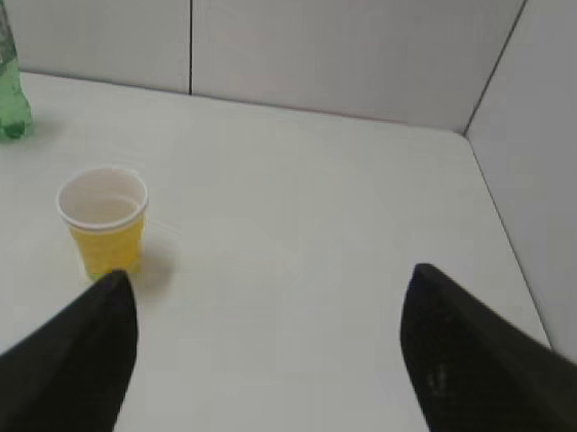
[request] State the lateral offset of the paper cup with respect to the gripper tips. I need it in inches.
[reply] 5.6 inches to the left.
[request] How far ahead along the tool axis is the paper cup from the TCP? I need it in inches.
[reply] Approx. 12.2 inches.
